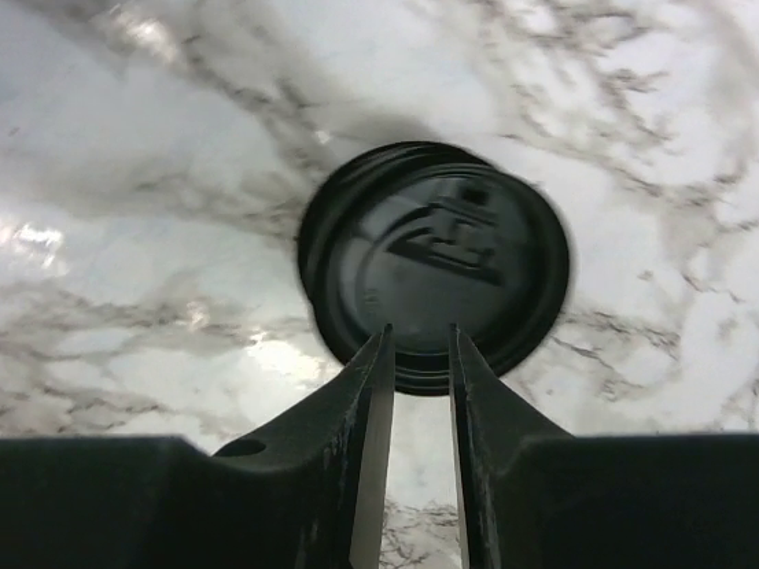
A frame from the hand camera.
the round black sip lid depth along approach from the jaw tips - 5.4 centimeters
